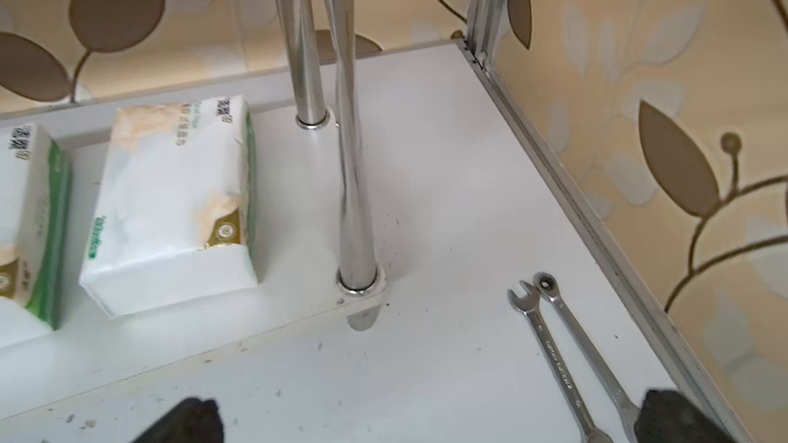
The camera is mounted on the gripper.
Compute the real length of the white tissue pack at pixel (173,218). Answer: 0.13 m
